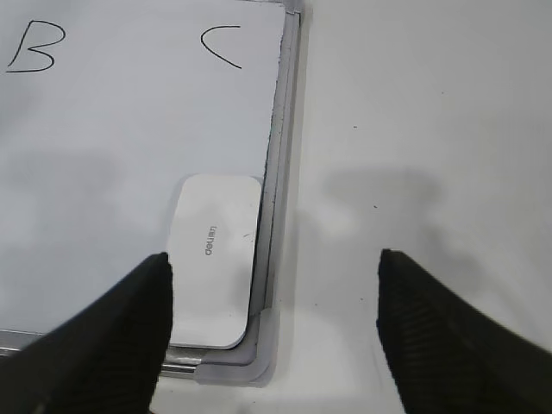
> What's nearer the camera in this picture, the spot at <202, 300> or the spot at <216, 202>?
the spot at <202, 300>
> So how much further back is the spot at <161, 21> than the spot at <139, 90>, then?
6.8 cm
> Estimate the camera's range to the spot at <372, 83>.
44.7 cm
